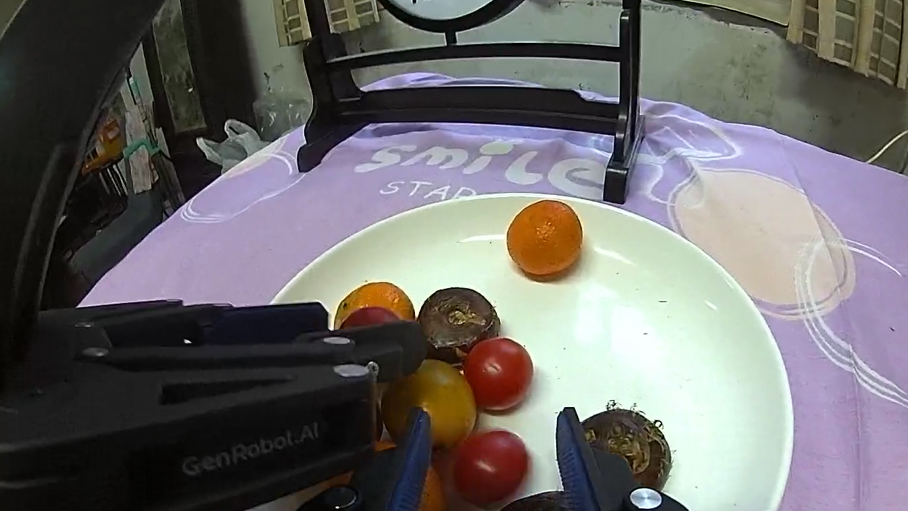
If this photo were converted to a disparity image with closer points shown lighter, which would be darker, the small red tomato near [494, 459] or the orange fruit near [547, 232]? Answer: The orange fruit.
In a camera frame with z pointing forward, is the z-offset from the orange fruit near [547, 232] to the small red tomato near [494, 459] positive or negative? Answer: Negative.
